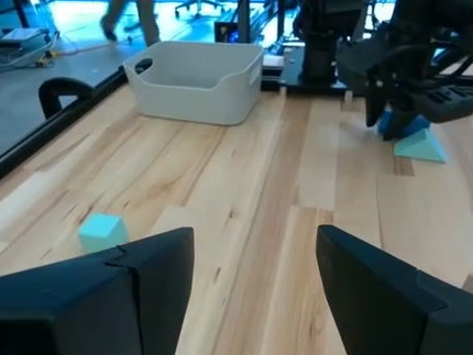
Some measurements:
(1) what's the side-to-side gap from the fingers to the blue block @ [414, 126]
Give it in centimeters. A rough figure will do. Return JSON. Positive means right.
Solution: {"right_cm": 24}
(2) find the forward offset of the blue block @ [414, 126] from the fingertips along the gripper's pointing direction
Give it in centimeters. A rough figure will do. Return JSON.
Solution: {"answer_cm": 36}
